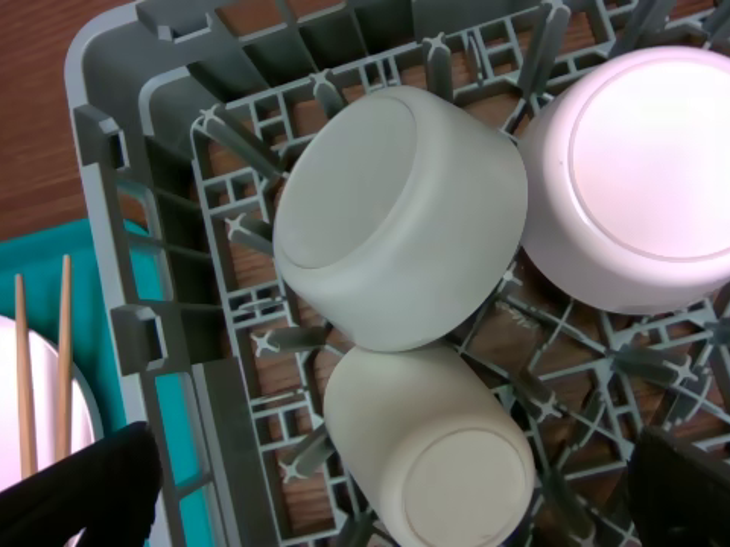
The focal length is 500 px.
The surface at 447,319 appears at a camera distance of 18.9 cm.
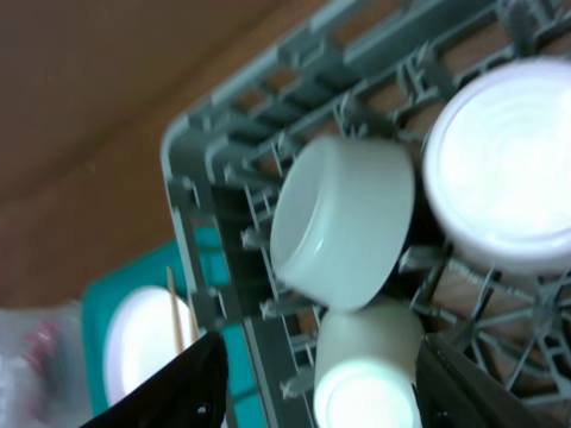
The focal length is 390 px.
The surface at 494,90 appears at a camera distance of 18.1 cm.
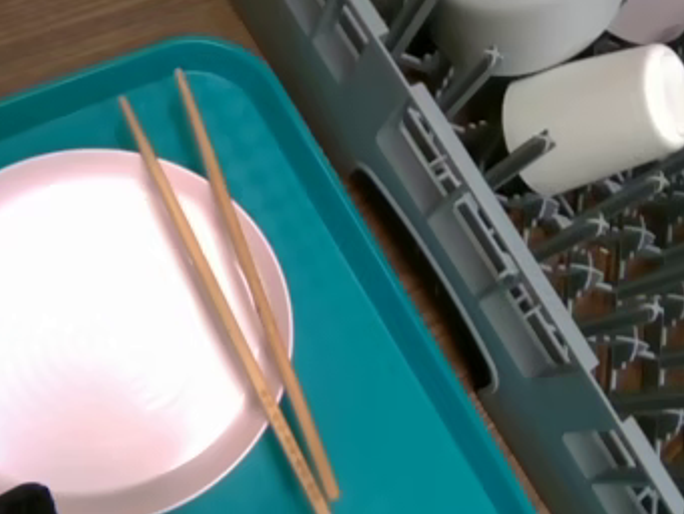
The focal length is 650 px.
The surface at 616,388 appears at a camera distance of 40.5 cm.
